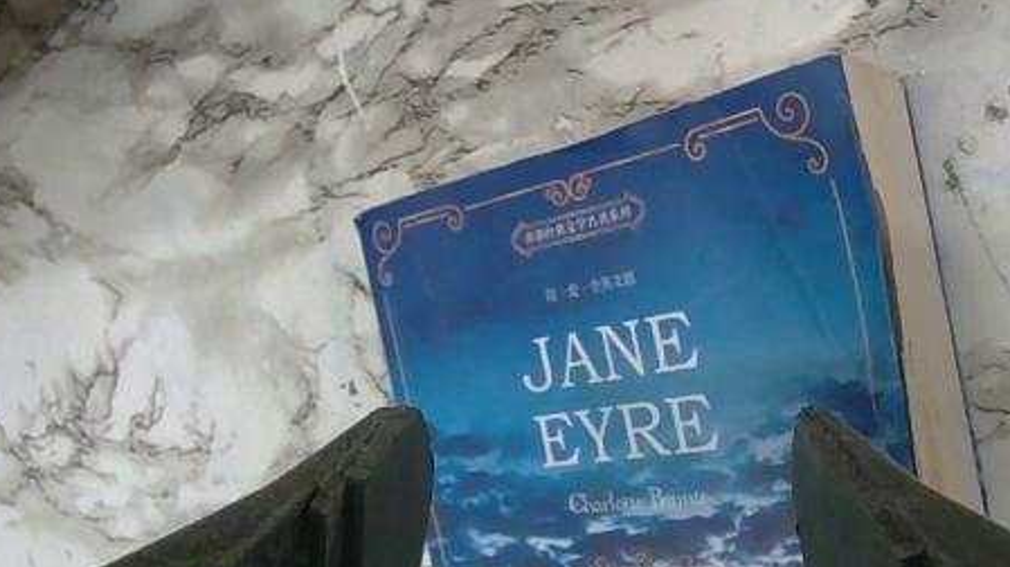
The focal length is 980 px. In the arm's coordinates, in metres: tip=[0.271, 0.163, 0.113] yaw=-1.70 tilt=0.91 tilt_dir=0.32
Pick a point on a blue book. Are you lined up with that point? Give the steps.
Blue book: at (666, 284)
Where the gripper would land if lowered straight down: (774, 372)
Error right in the image ≈ -0.027 m
Error up in the image ≈ 0.018 m
Image right, in the arm's axes = (cos(yaw), sin(yaw)) = (cos(-1.70), sin(-1.70)) = (-0.129, -0.992)
Image up, in the arm's axes = (-sin(yaw), cos(yaw)) = (0.992, -0.129)
Move = error right × image right + error up × image up = -0.027 × (-0.129, -0.992) + 0.018 × (0.992, -0.129) = (0.021, 0.024) m
New position = tip + move = (0.271, 0.163) + (0.021, 0.024) = (0.292, 0.187) m
Distance to move = √(0.021² + 0.024²) = 0.032 m
Lined up (within 0.02 m)? 0.032 ≥ 0.02, so no
